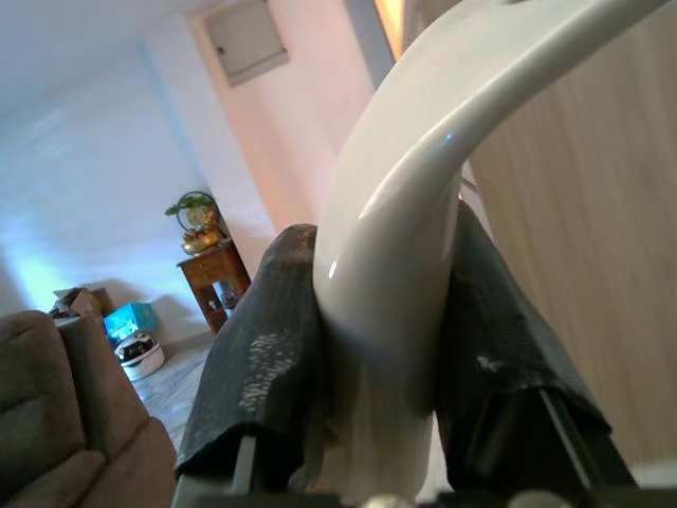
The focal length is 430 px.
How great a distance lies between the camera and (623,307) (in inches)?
37.53

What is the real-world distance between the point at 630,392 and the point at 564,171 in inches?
21.97

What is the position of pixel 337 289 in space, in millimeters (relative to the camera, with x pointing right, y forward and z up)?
(0, 64, -6)

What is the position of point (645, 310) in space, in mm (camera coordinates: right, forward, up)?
(683, 947, -140)

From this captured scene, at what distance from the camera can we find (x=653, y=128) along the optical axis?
84.6 cm

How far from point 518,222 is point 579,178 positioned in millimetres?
147

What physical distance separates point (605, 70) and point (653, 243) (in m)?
0.374

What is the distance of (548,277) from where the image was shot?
3.160ft

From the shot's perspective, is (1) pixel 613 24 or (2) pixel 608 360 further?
(2) pixel 608 360

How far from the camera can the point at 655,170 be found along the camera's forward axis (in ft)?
2.835

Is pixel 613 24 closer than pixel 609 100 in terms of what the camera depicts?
Yes

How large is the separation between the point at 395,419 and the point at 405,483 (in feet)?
0.059

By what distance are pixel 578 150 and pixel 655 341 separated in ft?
1.559

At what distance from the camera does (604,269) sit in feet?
3.066

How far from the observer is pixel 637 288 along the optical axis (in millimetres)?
935

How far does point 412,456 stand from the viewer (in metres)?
0.080

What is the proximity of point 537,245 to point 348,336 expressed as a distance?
0.986 metres

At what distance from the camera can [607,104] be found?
0.848 meters

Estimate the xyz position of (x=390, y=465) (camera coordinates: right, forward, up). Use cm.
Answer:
(1.0, 7.9, -4.0)

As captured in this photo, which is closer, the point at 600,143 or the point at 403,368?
the point at 403,368

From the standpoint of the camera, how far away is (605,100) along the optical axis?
0.846 metres
